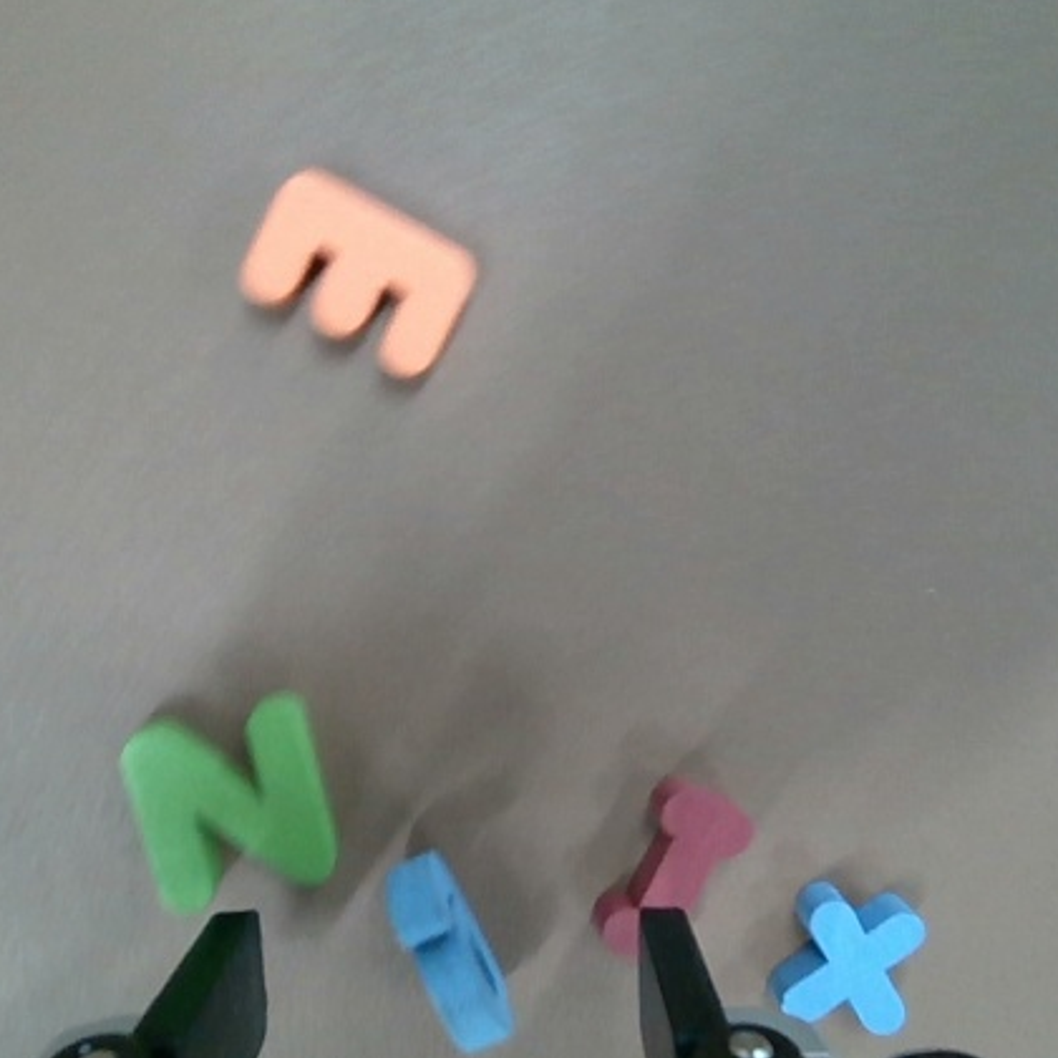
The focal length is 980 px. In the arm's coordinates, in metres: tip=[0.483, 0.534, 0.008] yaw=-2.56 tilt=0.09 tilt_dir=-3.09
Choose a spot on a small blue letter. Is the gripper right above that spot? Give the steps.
Small blue letter: pixel (452, 948)
Where the gripper would land: (448, 950)
Error right in the image ≈ 0.001 m
Error up in the image ≈ 0.000 m
Image right, in the arm's axes = (cos(yaw), sin(yaw)) = (cos(-2.56), sin(-2.56)) = (-0.836, -0.549)
Image up, in the arm's axes = (-sin(yaw), cos(yaw)) = (0.549, -0.836)
Move = error right × image right + error up × image up = 0.001 × (-0.836, -0.549) + 0.000 × (0.549, -0.836) = (-0.001, -0.001) m
Goal = tip + move = (0.483, 0.534) + (-0.001, -0.001) = (0.482, 0.533) m
Length of the move = √((-0.001)² + (-0.001)²) = 0.001 m
Lined up (within 0.02 m)? 0.001 < 0.02, so yes
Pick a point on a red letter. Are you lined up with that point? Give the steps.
Red letter: pixel (678, 857)
Where the gripper would land: (448, 950)
Error right in the image ≈ 0.040 m
Error up in the image ≈ 0.013 m
Image right, in the arm's axes = (cos(yaw), sin(yaw)) = (cos(-2.56), sin(-2.56)) = (-0.836, -0.549)
Image up, in the arm's axes = (-sin(yaw), cos(yaw)) = (0.549, -0.836)
Move = error right × image right + error up × image up = 0.040 × (-0.836, -0.549) + 0.013 × (0.549, -0.836) = (-0.026, -0.033) m
Goal = tip + move = (0.483, 0.534) + (-0.026, -0.033) = (0.457, 0.501) m
Length of the move = √((-0.026)² + (-0.033)²) = 0.042 m
Lined up (within 0.02 m)? 0.042 ≥ 0.02, so no
